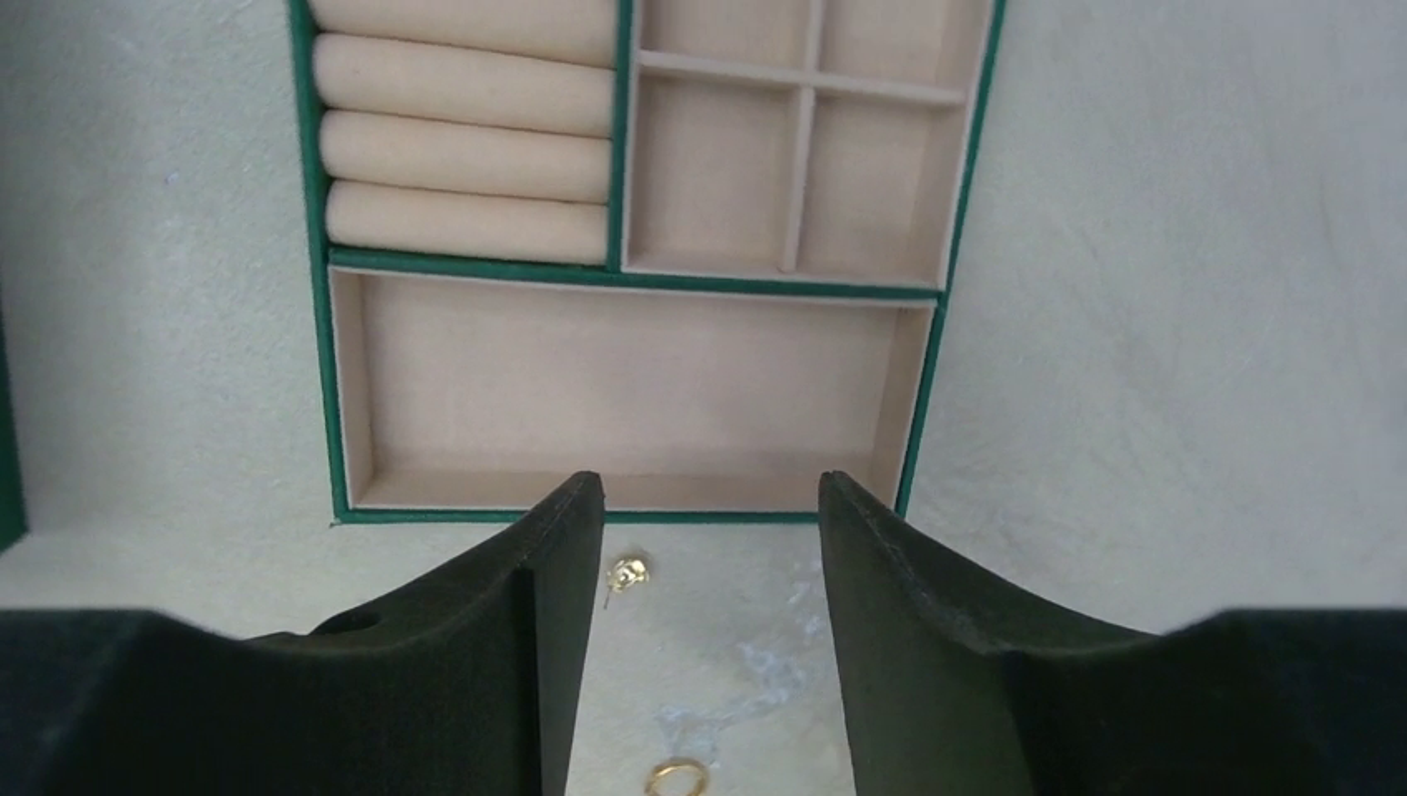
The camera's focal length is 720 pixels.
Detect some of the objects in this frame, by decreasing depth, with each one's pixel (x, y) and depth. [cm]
small gold earring: [626, 572], 22.5 cm
green jewelry box: [694, 256], 19.4 cm

